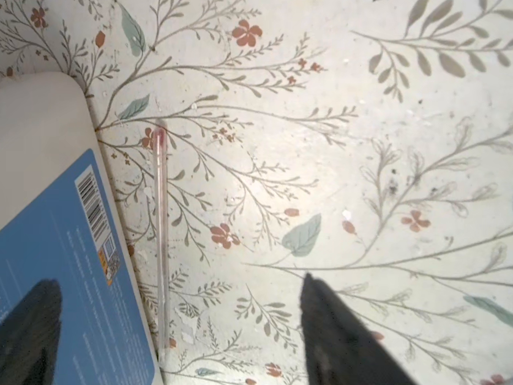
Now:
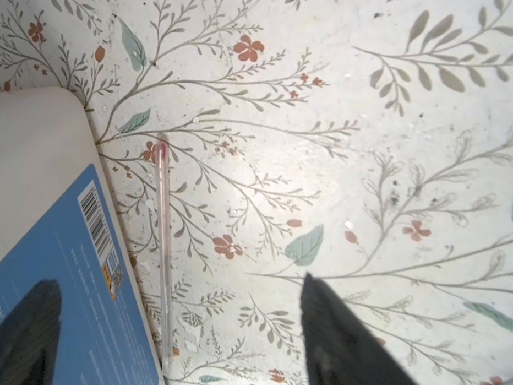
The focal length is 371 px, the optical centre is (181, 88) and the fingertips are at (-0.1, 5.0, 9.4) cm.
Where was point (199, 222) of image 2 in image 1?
[196, 210]
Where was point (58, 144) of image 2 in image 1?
[56, 127]
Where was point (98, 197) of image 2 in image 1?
[96, 182]
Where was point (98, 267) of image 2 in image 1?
[94, 251]
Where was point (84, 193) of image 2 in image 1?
[81, 177]
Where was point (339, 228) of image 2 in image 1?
[337, 218]
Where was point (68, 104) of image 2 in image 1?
[67, 89]
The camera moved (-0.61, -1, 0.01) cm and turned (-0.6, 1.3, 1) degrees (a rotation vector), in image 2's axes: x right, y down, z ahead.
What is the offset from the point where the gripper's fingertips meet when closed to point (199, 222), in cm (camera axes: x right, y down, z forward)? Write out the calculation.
Same point in image 1: (196, 210)
Lens distortion: small, but non-square pixels can throw off triangulation
Depth: about 24.6 cm
Right of the camera: about 1.2 cm
Down from the camera: about 8.3 cm
Offset = (right, down, depth) - fingertips = (1.2, 8.3, 24.6) - (-0.1, 5.0, 9.4) = (1.3, 3.3, 15.2) cm
Would closing now pinch that exact spot? no
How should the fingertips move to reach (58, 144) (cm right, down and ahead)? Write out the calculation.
Same point in image 1: (56, 127)
Lens distortion: small
Corrected for the turn = (56, 127) rotated by (0.6, -1.3, -1) degrees = (47, 126)
Shift in y = 126 - 144 = -18 px
Pixels from centre = 126 - 88 = 38 px
Depth = (focal length * move down - pixels from centre * move ahead) / shift = (371 * (-1) - 38 * 0.01) / (-18) = (-371 - 0.38) / (-18) = -371.38 / (-18) = 20.6 cm
Right of the camera: about -6.8 cm
Down from the camera: about 2.9 cm
Offset = (right, down, depth) - fingertips = (-6.8, 2.9, 20.6) - (-0.1, 5.0, 9.4) = (-6.7, -2.1, 11.2) cm
Would closing now pinch that exact spot? no
